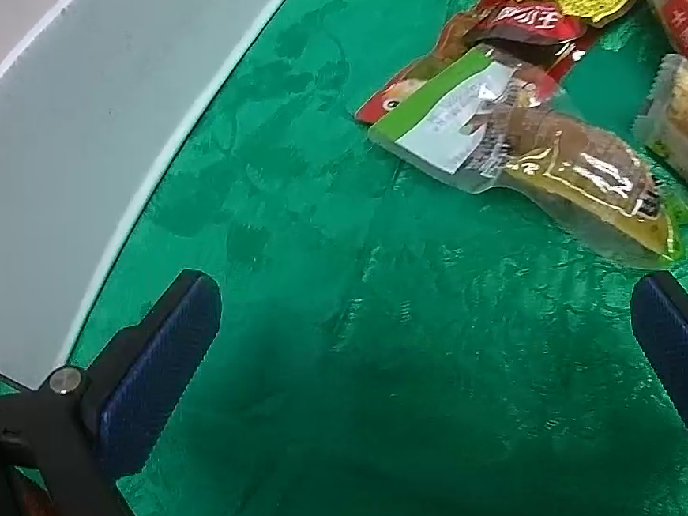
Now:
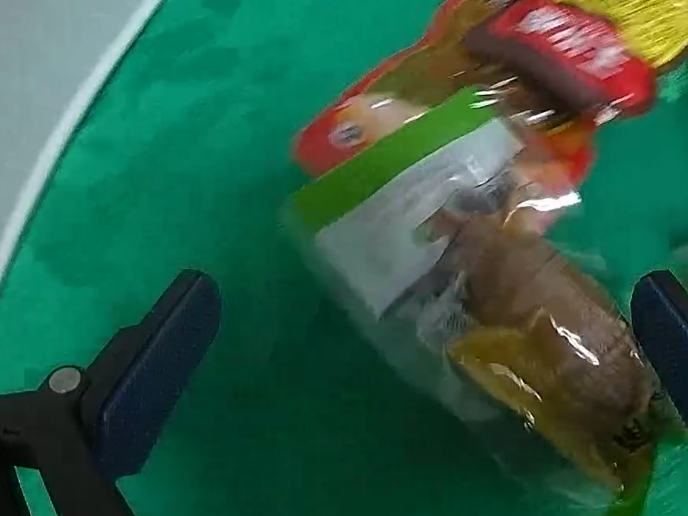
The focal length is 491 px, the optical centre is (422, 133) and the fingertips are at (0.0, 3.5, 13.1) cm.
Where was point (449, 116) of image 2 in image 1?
[464, 65]
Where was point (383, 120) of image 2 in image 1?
[413, 90]
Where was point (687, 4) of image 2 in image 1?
out of view
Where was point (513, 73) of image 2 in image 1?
[495, 44]
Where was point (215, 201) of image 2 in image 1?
[305, 158]
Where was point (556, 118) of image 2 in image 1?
[531, 62]
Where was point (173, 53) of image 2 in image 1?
[258, 83]
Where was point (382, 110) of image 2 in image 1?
[412, 86]
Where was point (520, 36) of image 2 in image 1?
[496, 24]
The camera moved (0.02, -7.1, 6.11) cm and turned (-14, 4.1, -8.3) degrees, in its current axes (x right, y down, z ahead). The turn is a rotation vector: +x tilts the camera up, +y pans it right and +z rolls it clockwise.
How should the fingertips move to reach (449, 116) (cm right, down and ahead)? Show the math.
Same point in image 1: (464, 65)
Lens distortion: small
With the camera's turn undone = (464, 65) rotated by (14, -4.1, 8.3) degrees = (449, -58)
Shift in y = -58 - 116 = -174 px
Pixels from centre = -58 - 133 = -191 px
Depth = (focal length · move down - pixels from centre · move ahead) / shift = (491 · (-7.1) - (-191) · 6.11) / (-174) = (-3486.1 - (-1167.01)) / (-174) = -2319.09 / (-174) = 13.3 cm
Right of the camera = (x - centre x) · depth / focal length = (449 - 422) · 13.3 / 491 = 0.7 cm
Down from the camera = (y - centre y) · depth / focal length = (116 - 133) · 13.3 / 491 = -0.5 cm
Offset = (right, down, depth) - fingertips = (0.7, -0.5, 13.3) - (0.0, 3.5, 13.1) = (0.7, -4.0, 0.2) cm
Between the fingers? no
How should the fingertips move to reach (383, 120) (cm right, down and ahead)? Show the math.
Same point in image 1: (413, 90)
Lens distortion: small
With the camera's turn undone = (413, 90) rotated by (14, -4.1, 8.3) degrees = (392, -40)
Shift in y = -40 - 120 = -160 px
Pixels from centre = -40 - 133 = -173 px
Depth = (focal length · move down - pixels from centre · move ahead) / shift = (491 · (-7.1) - (-173) · 6.11) / (-160) = (-3486.1 - (-1057.03)) / (-160) = -2429.07 / (-160) = 15.2 cm
Right of the camera = (x - centre x) · depth / focal length = (383 - 422) · 15.2 / 491 = -1.2 cm
Down from the camera = (y - centre y) · depth / focal length = (120 - 133) · 15.2 / 491 = -0.4 cm
Offset = (right, down, depth) - fingertips = (-1.2, -0.4, 15.2) - (0.0, 3.5, 13.1) = (-1.2, -3.9, 2.1) cm
Between the fingers? no
